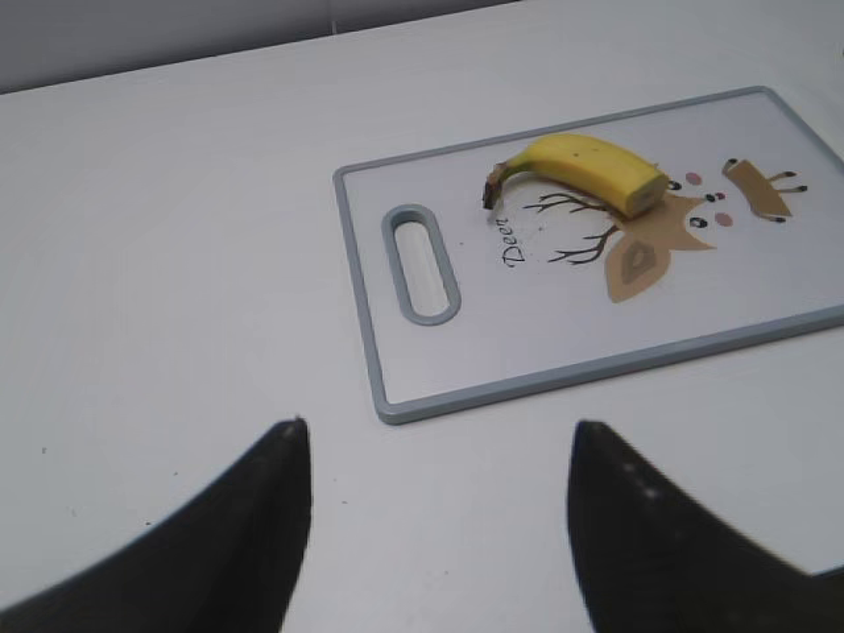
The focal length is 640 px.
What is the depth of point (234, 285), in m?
0.449
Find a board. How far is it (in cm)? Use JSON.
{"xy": [546, 293], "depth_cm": 41.9}
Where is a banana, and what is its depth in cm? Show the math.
Pixel: (594, 165)
Edges: (493, 169), (668, 180)
Size in the image = √((668 − 493)² + (180 − 169)²) = 175 px
True size ≈ 11.9 cm
Distance = focal length × true size ÷ size in the image = 640 × 11.9 ÷ 175 = 43.5 cm
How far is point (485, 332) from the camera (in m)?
0.403
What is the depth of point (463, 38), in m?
0.626
